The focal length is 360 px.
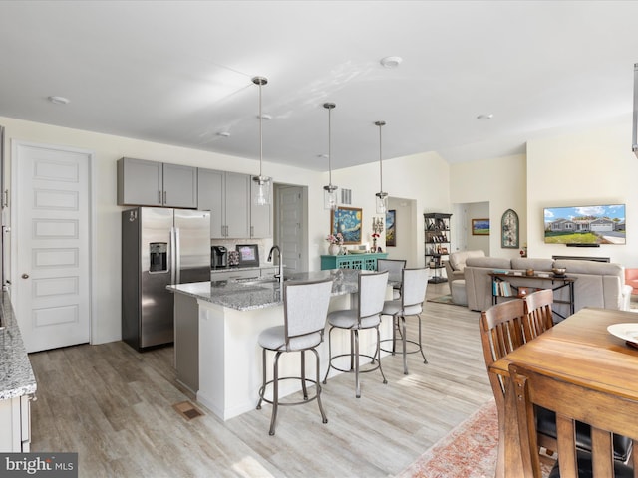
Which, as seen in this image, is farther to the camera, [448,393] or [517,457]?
[448,393]

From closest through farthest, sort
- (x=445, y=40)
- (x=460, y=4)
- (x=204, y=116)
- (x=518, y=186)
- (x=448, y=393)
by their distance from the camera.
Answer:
(x=460, y=4), (x=445, y=40), (x=448, y=393), (x=204, y=116), (x=518, y=186)

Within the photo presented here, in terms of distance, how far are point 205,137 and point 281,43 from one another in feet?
8.21

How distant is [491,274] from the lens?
221 inches

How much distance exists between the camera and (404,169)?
9383 mm

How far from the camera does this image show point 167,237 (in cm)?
432

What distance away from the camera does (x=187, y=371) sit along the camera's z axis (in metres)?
3.04

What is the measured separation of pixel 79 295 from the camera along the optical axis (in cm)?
432

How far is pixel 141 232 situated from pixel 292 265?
11.0 ft

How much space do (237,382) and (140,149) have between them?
3.50m

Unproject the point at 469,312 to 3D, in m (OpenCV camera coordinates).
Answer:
(2.54, 1.24, 6.03)

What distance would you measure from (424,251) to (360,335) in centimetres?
688

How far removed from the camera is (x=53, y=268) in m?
4.14

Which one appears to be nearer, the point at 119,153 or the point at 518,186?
the point at 119,153

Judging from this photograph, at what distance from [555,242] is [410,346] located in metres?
5.97

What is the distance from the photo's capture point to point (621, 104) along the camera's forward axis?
3535 mm

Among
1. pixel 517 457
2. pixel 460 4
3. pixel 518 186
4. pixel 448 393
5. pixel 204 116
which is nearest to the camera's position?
pixel 517 457

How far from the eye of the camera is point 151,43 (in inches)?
93.8

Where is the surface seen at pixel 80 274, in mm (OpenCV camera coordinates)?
(-2894, 429, 4316)

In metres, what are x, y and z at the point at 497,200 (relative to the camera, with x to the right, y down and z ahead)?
(4.92, -1.06, 9.80)

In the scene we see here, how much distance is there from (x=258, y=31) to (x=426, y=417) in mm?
2869

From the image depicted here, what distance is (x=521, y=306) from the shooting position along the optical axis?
1.88 metres
